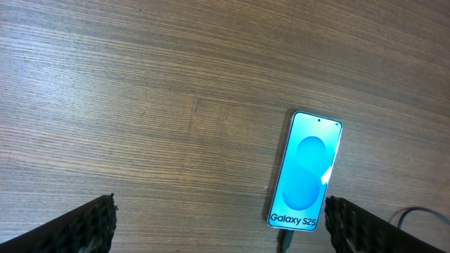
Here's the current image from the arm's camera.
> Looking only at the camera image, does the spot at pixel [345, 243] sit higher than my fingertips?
no
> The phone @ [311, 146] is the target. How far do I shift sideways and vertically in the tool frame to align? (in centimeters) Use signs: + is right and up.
10.7, -7.3
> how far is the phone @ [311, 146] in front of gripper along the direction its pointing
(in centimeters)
17.1
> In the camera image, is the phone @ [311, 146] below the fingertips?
no
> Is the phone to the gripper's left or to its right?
right
